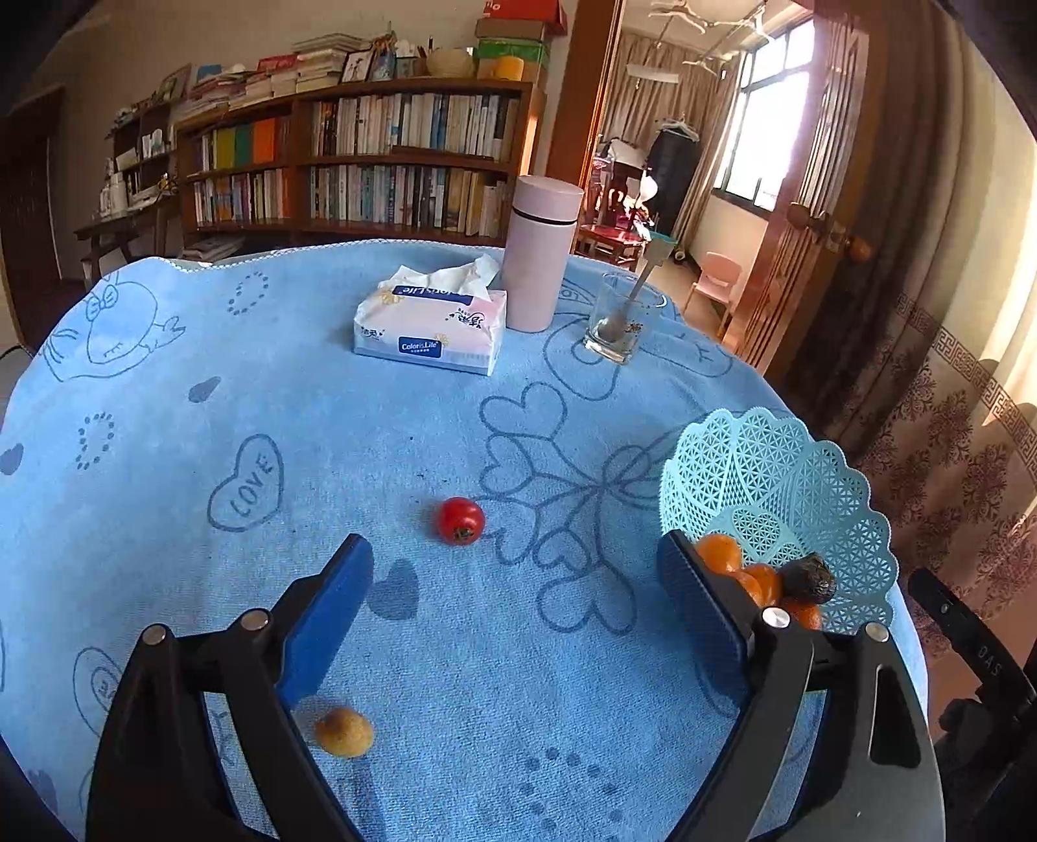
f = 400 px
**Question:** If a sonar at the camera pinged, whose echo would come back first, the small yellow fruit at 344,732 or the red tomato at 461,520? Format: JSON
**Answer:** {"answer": "the small yellow fruit"}

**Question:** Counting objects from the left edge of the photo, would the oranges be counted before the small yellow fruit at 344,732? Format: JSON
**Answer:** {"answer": "no"}

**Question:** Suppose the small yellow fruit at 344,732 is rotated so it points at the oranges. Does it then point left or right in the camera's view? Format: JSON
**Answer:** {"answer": "right"}

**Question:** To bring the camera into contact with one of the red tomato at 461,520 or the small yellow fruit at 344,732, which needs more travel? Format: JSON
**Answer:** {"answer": "the red tomato"}

